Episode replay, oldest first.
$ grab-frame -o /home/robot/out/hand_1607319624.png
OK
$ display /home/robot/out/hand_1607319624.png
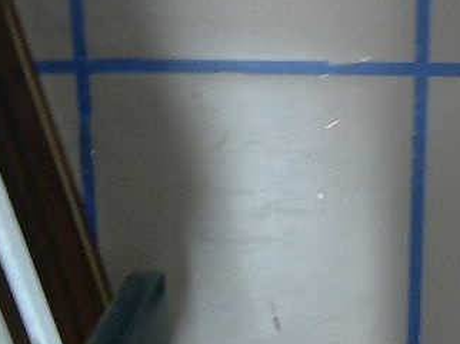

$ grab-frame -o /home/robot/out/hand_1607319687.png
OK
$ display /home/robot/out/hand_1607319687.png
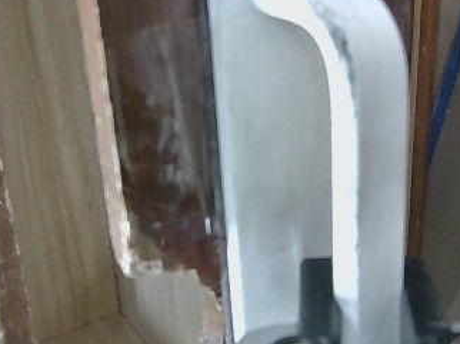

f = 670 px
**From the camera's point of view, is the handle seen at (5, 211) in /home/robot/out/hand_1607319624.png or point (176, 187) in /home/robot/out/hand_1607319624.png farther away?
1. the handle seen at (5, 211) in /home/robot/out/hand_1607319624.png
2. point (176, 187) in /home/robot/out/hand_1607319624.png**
2

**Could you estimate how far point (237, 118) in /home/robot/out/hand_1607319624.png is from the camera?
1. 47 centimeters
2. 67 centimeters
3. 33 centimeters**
1

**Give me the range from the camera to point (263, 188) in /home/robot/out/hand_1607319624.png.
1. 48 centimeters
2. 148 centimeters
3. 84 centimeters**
1

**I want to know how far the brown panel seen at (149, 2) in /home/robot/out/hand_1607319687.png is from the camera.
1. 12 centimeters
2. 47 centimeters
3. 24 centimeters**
1

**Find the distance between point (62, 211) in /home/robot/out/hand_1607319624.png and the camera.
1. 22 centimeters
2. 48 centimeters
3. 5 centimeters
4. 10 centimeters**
2

